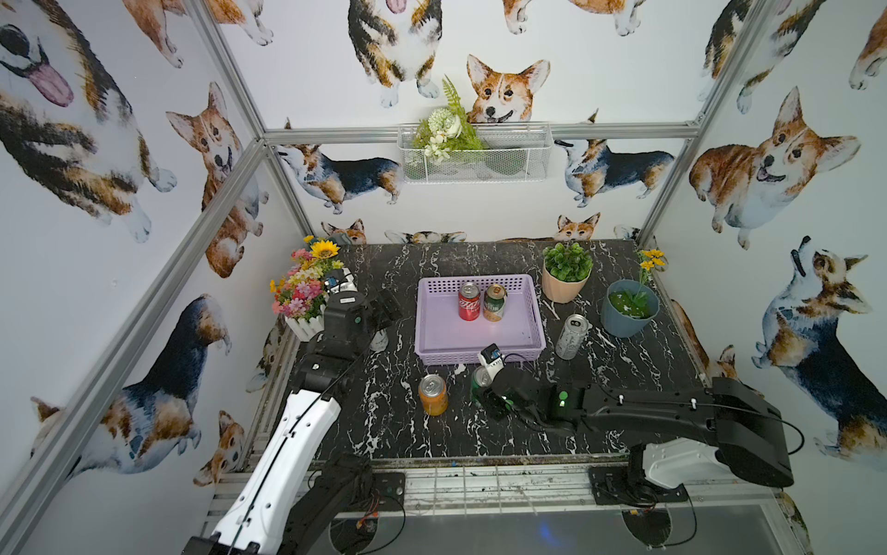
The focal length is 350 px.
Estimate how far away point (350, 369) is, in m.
0.528
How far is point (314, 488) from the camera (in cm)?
58.7
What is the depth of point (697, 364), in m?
0.999
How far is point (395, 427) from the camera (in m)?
0.845
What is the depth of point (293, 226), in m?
1.144
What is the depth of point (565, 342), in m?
0.892
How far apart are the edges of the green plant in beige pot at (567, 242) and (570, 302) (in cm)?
18.2
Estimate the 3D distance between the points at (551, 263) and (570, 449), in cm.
48.0
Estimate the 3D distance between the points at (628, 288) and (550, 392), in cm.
50.6
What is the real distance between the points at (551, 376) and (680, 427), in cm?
46.4
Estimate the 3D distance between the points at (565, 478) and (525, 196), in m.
0.797
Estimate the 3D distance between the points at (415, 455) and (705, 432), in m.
0.597
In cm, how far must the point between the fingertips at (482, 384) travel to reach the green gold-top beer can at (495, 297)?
24.7
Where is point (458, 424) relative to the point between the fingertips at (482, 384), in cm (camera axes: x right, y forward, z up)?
-5.7, 3.8, -11.1
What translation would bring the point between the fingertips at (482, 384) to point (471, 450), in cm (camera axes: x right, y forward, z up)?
-2.6, 0.2, -15.7
